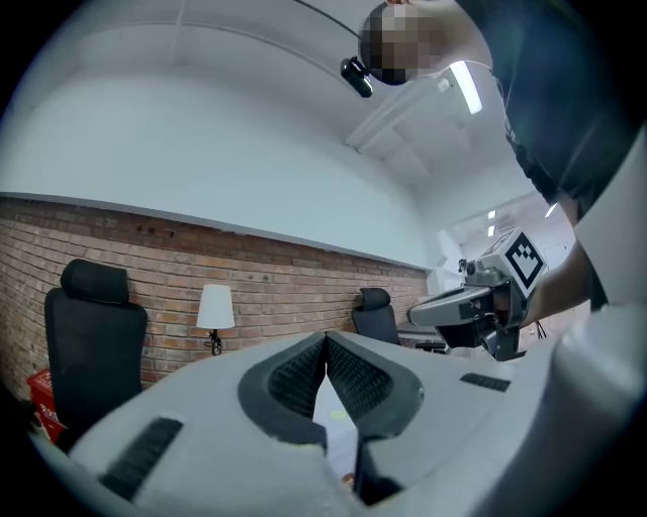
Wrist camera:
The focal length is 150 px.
The scene depth at pixel (281, 302) is 0.84 metres.
Depth-wise, of pixel (376, 207) and pixel (410, 282), the nearer is pixel (376, 207).
Weighing pixel (370, 259) against pixel (327, 223) for camera distance, the nearer is pixel (327, 223).
In the comparison between pixel (457, 215) and pixel (329, 215), the closer to the camera is pixel (329, 215).
The direct distance between pixel (370, 259) and pixel (457, 215) works out to 1.85 metres.
